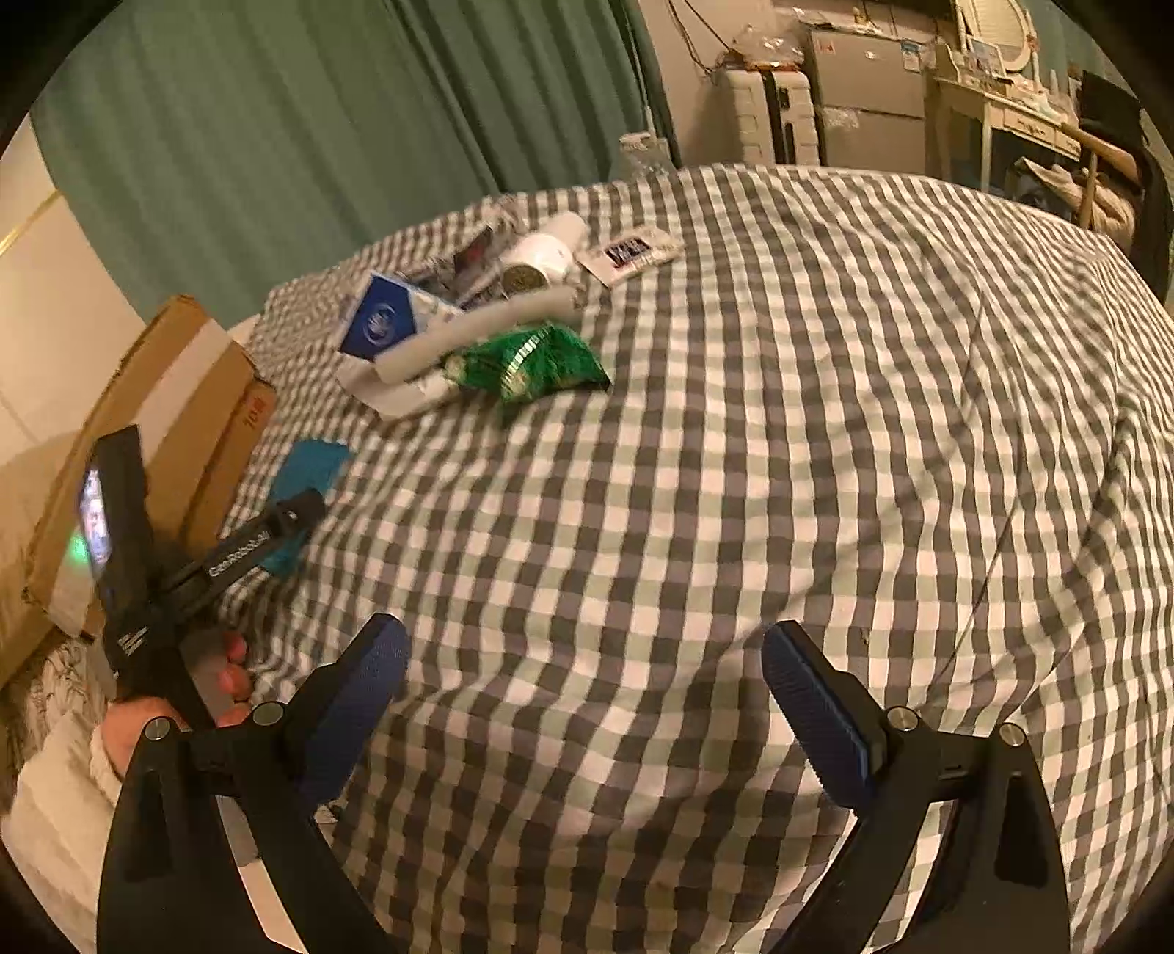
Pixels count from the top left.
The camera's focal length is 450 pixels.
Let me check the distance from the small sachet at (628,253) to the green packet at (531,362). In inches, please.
5 inches

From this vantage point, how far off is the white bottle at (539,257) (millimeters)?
252 millimeters

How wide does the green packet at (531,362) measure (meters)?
0.03 meters

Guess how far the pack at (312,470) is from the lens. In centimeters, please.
26 centimeters

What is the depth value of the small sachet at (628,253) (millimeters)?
279 millimeters

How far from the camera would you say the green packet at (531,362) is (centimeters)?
20 centimeters

